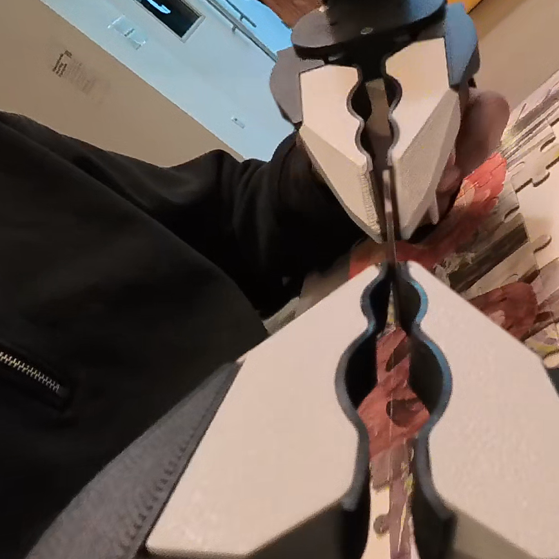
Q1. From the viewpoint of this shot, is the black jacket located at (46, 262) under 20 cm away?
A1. no

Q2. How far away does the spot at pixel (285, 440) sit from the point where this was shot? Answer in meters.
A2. 0.079 m

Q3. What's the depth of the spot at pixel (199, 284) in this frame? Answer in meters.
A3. 0.419 m

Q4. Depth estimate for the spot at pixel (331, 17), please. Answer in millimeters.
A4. 254 mm

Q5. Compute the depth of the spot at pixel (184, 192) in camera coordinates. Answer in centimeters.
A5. 49.3 cm

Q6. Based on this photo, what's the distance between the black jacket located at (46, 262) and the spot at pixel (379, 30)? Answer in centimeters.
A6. 26.6 cm

